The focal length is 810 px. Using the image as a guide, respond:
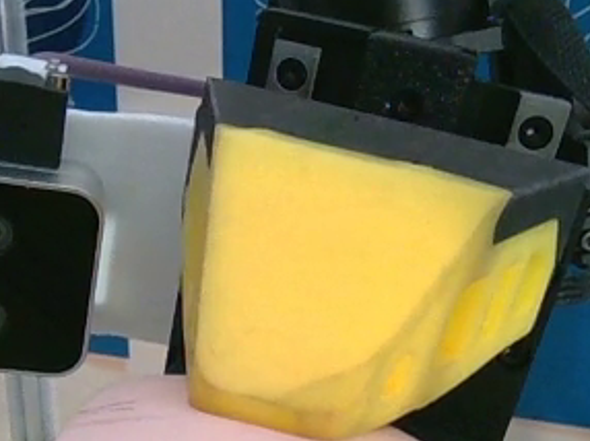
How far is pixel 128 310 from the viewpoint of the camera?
0.555ft

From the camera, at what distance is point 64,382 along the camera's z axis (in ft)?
2.823

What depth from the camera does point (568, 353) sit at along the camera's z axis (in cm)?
67.1

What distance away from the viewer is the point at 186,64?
754mm

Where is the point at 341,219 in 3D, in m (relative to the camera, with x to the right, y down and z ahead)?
(0.005, 0.000, 0.087)

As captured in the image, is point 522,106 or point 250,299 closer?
point 250,299

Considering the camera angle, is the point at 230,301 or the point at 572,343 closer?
the point at 230,301

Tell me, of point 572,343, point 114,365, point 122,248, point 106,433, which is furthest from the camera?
point 114,365

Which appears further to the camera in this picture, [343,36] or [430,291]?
[343,36]

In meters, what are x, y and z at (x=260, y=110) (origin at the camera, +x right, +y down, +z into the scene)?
(-0.004, -0.014, 0.105)

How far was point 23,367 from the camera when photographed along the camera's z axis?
162mm

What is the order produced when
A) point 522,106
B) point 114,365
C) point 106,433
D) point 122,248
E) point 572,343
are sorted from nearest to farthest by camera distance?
point 106,433 < point 522,106 < point 122,248 < point 572,343 < point 114,365

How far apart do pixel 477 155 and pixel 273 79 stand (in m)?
0.059

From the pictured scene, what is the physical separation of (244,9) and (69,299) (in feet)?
1.969

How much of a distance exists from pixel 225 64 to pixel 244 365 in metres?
0.680

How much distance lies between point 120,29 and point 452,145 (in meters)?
0.709

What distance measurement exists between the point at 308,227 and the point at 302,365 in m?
0.015

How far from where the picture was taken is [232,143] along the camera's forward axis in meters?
0.090

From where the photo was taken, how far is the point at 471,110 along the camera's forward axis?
15.2 centimetres

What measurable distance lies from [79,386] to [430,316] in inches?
32.61

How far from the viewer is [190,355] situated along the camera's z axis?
0.084m

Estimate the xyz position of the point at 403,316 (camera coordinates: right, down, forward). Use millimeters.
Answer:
(11, 10, 83)

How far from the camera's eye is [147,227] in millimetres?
168
